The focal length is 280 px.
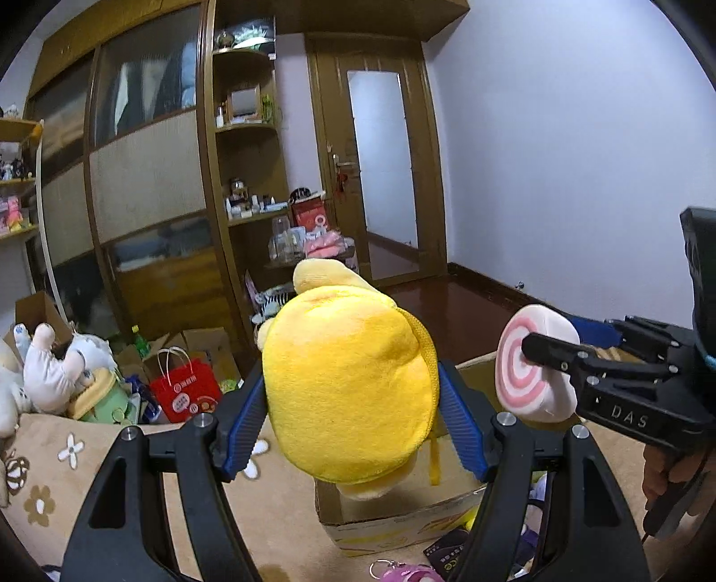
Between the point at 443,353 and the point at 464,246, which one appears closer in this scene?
the point at 443,353

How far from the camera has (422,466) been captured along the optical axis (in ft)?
0.901

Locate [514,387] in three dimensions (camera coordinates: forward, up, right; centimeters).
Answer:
(15.7, -6.4, 10.8)

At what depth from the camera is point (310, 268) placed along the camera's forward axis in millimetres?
129

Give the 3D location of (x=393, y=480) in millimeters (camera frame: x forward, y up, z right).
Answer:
(103, -85, 18)

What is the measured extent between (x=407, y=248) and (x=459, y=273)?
17.87 inches

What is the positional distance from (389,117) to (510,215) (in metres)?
1.081

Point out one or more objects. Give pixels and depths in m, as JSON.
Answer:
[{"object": "yellow plush toy", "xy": [349, 381], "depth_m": 0.095}, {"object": "open cardboard box", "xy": [403, 524], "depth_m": 0.151}]

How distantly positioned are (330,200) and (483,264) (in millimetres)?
1138

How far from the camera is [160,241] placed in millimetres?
1088

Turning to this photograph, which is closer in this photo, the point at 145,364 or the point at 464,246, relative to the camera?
the point at 145,364

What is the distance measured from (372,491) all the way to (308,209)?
1.606m

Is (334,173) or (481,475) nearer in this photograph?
(481,475)

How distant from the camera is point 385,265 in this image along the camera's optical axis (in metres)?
2.060

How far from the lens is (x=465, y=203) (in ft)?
5.953

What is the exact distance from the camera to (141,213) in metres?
0.935

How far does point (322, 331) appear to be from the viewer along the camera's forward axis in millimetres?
100

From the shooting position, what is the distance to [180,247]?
1.121 metres
